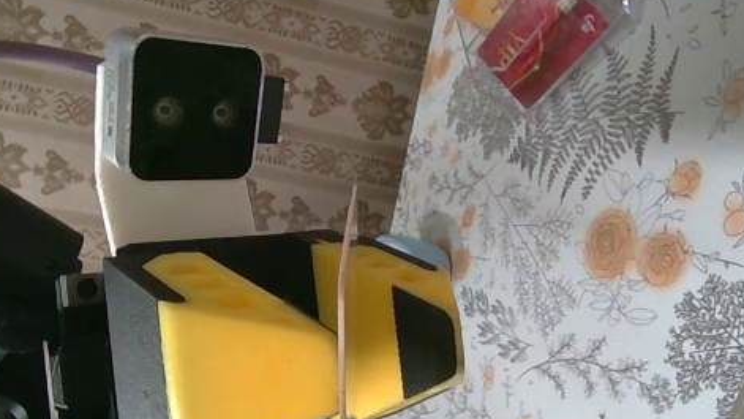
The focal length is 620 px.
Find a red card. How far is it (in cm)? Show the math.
Location: (550, 22)
Endpoints: (510, 6), (571, 67)
Span in pixels = sqrt((571 - 510)^2 + (67 - 6)^2) = 86 px
True span ≈ 5.5 cm
Distance from the camera = focal length * true span / span in pixels = 620 * 5.5 / 86 = 39.7 cm
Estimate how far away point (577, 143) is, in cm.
38.2
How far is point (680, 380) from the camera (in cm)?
28.0
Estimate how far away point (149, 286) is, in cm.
13.4
